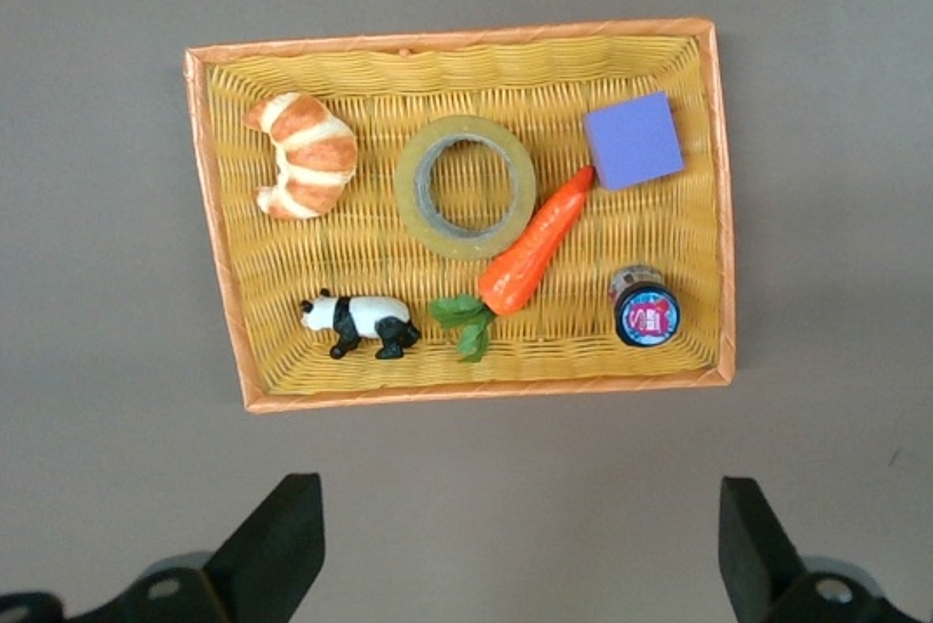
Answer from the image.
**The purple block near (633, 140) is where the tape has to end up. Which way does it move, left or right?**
Right.

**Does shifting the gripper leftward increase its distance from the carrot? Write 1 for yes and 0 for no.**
0

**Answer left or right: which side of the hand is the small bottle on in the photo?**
Right.

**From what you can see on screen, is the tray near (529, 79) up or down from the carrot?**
Up.

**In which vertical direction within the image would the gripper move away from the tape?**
Down.

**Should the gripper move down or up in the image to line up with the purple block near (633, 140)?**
Up.

